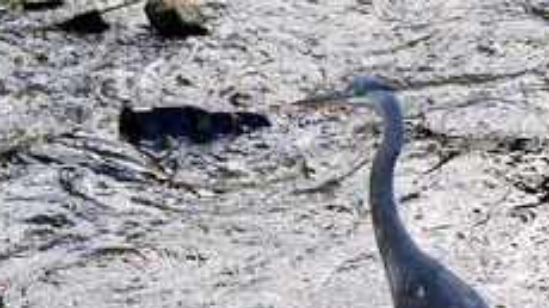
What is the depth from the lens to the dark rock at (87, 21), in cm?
1665.6
